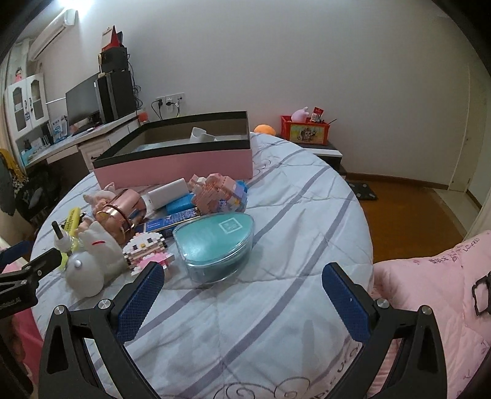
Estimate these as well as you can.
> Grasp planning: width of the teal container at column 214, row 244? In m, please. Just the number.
0.059
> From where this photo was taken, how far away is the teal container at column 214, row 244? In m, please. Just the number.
0.143
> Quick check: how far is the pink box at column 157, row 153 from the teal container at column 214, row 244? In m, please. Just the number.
0.182
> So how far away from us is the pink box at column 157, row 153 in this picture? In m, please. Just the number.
0.248
